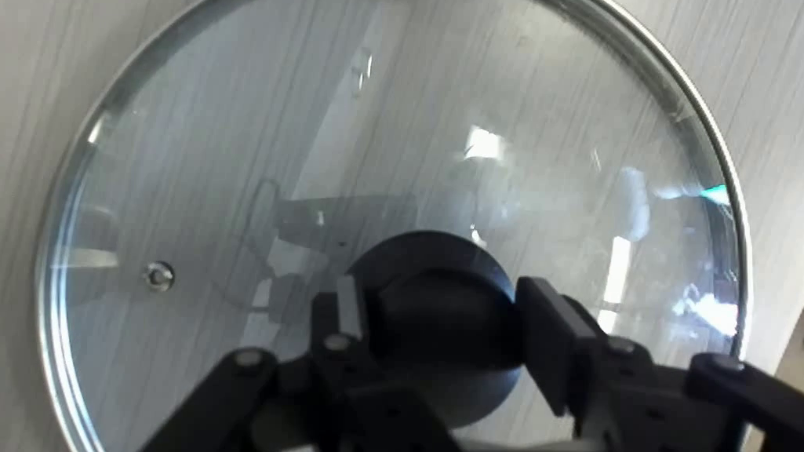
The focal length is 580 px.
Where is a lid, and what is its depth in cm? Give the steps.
Pixel: (354, 107)
Edges: (39, 259), (710, 116)
Apparent size = sqrt((710 - 39)**2 + (259 - 116)**2) = 686 px
Physical size ~ 23.9 cm
Distance from the camera = focal length * physical size / apparent size = 580 * 23.9 / 686 = 20.2 cm
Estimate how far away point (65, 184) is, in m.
0.195
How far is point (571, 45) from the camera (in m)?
0.201
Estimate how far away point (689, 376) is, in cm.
12.0
